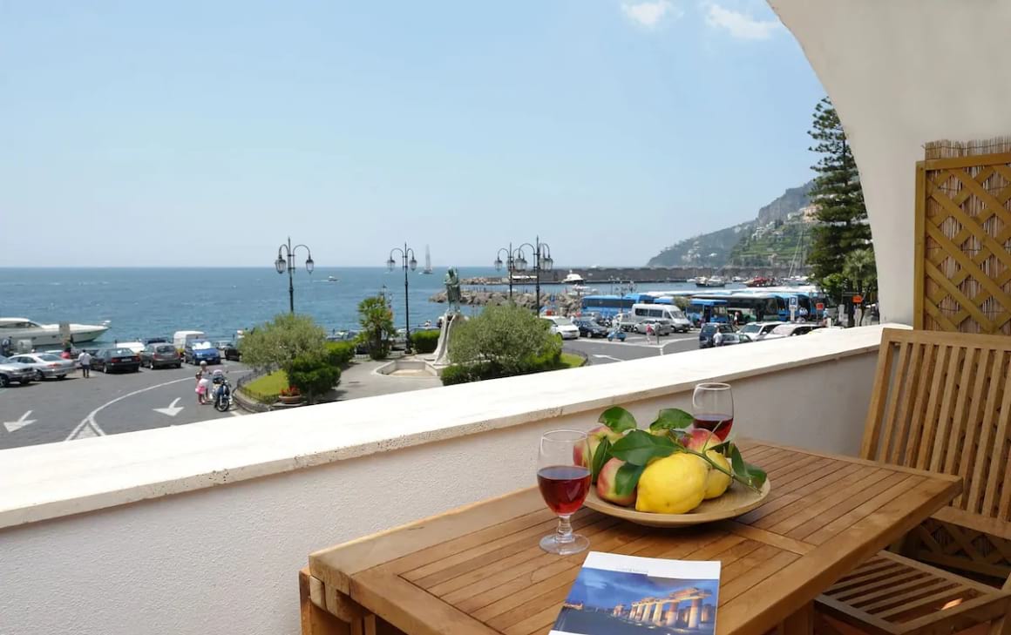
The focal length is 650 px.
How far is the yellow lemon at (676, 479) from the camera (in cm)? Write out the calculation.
Opposite edges: (637, 484), (707, 484)
True span ≈ 8.5 cm
Apparent span = 707 − 637 = 70 px
Depth = focal length × true span ÷ apparent span = 650 × 8.5 ÷ 70 = 78.9 cm
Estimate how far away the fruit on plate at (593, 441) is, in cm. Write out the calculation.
Opposite edges: (573, 462), (610, 429)
True span ≈ 6.5 cm
Apparent span = √((610 − 573)² + (462 − 429)²) = 50 px
Depth = focal length × true span ÷ apparent span = 650 × 6.5 ÷ 50 = 84.5 cm
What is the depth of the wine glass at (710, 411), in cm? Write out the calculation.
Opposite edges: (720, 382), (720, 440)
True span ≈ 9.2 cm
Apparent span = 440 − 382 = 58 px
Depth = focal length × true span ÷ apparent span = 650 × 9.2 ÷ 58 = 103.1 cm
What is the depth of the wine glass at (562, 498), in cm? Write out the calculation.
Opposite edges: (563, 430), (563, 555)
True span ≈ 14.7 cm
Apparent span = 555 − 430 = 125 px
Depth = focal length × true span ÷ apparent span = 650 × 14.7 ÷ 125 = 76.4 cm
